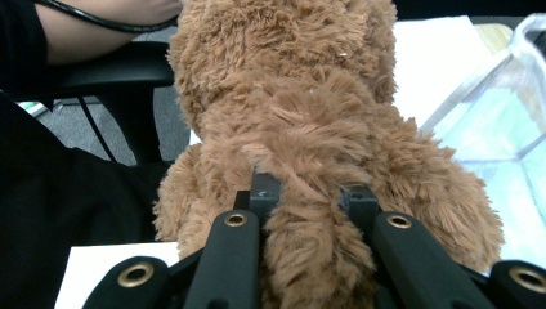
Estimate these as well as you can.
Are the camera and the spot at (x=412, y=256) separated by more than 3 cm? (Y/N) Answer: Y
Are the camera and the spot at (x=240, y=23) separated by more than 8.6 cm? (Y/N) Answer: Y
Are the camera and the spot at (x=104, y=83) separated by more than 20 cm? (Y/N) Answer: Y
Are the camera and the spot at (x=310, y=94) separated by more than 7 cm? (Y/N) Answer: Y
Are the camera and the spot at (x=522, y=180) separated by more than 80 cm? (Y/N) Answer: N
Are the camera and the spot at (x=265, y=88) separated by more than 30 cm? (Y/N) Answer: N
